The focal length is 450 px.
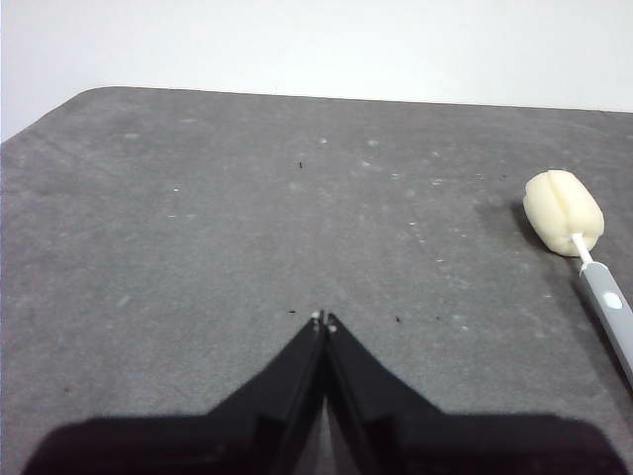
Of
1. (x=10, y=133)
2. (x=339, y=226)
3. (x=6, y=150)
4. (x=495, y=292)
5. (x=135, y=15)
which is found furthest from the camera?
(x=10, y=133)

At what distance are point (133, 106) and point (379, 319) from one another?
52.0 centimetres

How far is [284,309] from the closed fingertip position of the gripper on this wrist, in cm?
17.8

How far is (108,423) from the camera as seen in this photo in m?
0.057

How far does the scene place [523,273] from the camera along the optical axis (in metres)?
0.361

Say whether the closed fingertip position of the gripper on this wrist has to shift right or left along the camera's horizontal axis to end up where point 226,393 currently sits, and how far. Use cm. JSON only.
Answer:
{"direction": "left", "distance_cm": 5.3}

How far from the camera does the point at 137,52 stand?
691mm

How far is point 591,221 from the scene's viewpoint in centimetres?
36.6

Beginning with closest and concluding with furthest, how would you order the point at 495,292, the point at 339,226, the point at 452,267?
the point at 495,292 < the point at 452,267 < the point at 339,226

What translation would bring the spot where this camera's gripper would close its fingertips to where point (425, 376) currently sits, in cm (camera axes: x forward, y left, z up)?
(13.4, -6.0, -5.5)

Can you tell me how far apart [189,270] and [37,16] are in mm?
574

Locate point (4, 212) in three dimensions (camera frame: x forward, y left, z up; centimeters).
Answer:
(38.8, 27.5, 2.2)

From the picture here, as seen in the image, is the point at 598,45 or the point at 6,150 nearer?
the point at 6,150

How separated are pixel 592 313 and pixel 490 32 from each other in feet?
1.701

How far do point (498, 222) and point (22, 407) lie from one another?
39.1 cm

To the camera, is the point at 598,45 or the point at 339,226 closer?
the point at 339,226

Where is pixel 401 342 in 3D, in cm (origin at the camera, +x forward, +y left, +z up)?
(28.8, -4.9, -6.7)

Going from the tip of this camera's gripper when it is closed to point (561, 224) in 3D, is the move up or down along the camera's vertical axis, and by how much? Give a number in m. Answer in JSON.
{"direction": "up", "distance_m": 0.039}

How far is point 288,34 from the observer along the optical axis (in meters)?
0.682

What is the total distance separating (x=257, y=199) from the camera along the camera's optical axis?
1.426ft

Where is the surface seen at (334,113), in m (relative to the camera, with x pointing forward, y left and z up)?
(0.673, -0.016, 0.187)

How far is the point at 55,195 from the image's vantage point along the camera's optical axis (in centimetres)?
41.9

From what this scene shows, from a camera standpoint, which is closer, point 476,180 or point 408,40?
point 476,180

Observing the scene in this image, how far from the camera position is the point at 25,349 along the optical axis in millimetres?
265

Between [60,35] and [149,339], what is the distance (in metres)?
0.611

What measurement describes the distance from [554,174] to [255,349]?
0.305 metres

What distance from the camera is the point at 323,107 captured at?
69.2 centimetres
